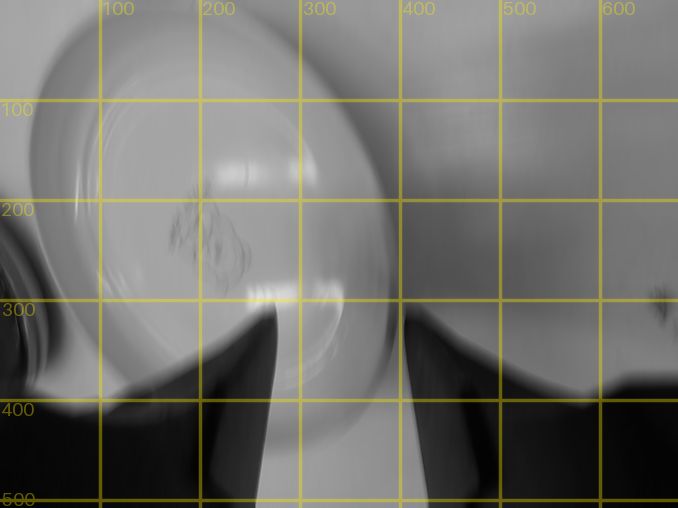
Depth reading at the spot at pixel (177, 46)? 0.161 m
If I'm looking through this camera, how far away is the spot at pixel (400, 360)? 0.178 m
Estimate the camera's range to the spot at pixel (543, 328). 0.148 m
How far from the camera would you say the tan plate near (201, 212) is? 0.194 m
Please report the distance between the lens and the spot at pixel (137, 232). 0.214 m
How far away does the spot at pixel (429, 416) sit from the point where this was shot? 0.104 m
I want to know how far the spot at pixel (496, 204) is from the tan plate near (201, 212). 0.129 m
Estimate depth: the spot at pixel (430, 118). 0.142 m
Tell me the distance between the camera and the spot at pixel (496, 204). 0.142 m
